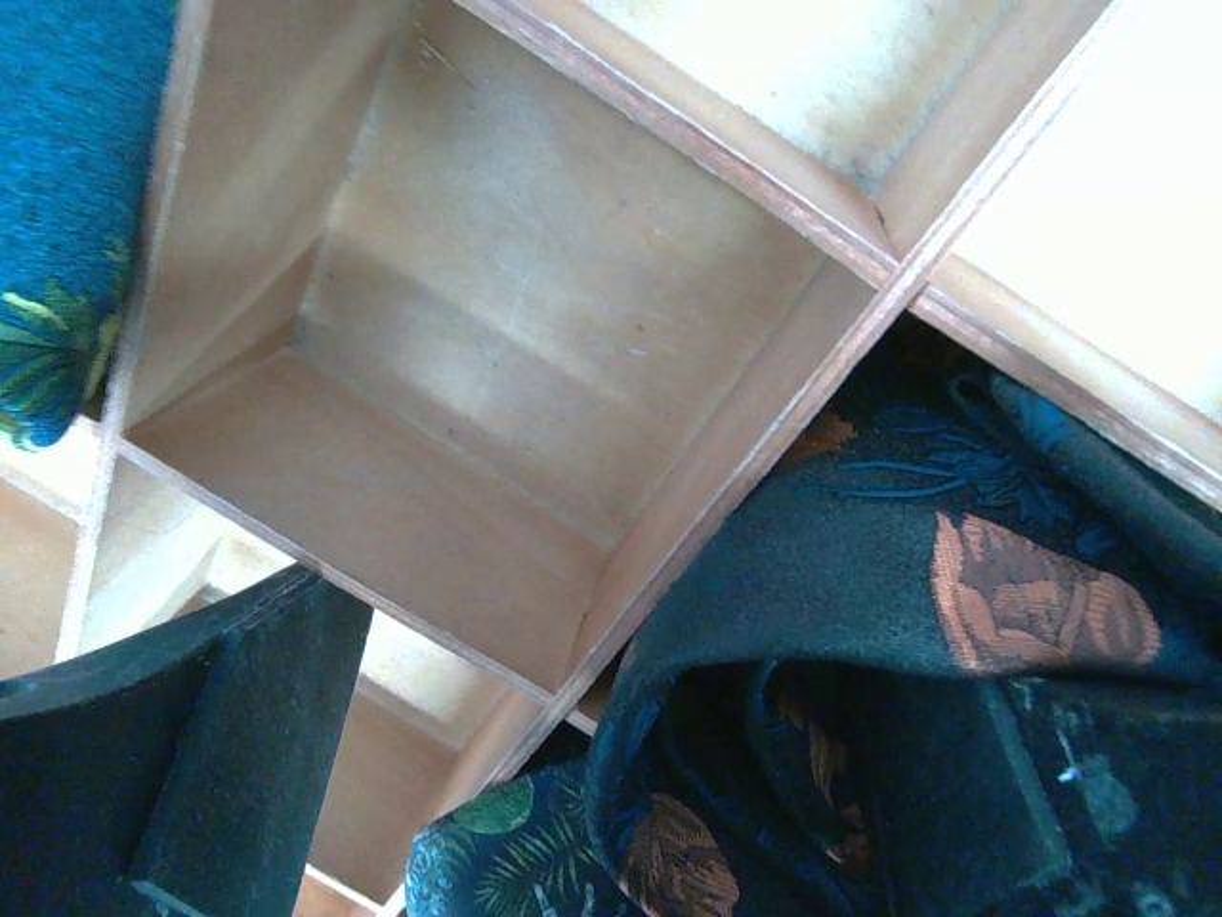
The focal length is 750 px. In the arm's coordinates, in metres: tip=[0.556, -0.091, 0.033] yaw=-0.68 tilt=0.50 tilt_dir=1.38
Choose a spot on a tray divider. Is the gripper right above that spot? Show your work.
Tray divider: at (764, 430)
Spot straight below the gripper: (589, 556)
Gap right in the image ≈ 0.032 m
Gap up in the image ≈ 0.045 m
Image right, in the arm's axes = (cos(yaw), sin(yaw)) = (cos(-0.68), sin(-0.68)) = (0.778, -0.629)
Image up, in the arm's axes = (-sin(yaw), cos(yaw)) = (0.629, 0.778)
Move = gap right × image right + gap up × image up = 0.032 × (0.778, -0.629) + 0.045 × (0.629, 0.778) = (0.053, 0.015) m
Target = tip + move = (0.556, -0.091) + (0.053, 0.015) = (0.609, -0.076) m
Length of the move = √(0.053² + 0.015²) = 0.055 m
Lined up (within 0.02 m)? 0.055 ≥ 0.02, so no
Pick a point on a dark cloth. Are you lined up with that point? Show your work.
Dark cloth: at (860, 633)
Spot straight below the gripper: (589, 556)
Gap right in the image ≈ 0.045 m
Gap up in the image ≈ 0.031 m, after correcting for the viewing angle (in raw pixels, the point is below the landing spot)
Image right, in the arm's axes = (cos(yaw), sin(yaw)) = (cos(-0.68), sin(-0.68)) = (0.778, -0.629)
Image up, in the arm's axes = (-sin(yaw), cos(yaw)) = (0.629, 0.778)
Move = gap right × image right + gap up × image up = 0.045 × (0.778, -0.629) + 0.031 × (0.629, 0.778) = (0.055, -0.004) m
Target = tip + move = (0.556, -0.091) + (0.055, -0.004) = (0.611, -0.095) m
Length of the move = √(0.055² + (-0.004)²) = 0.055 m
Lined up (within 0.02 m)? 0.055 ≥ 0.02, so no
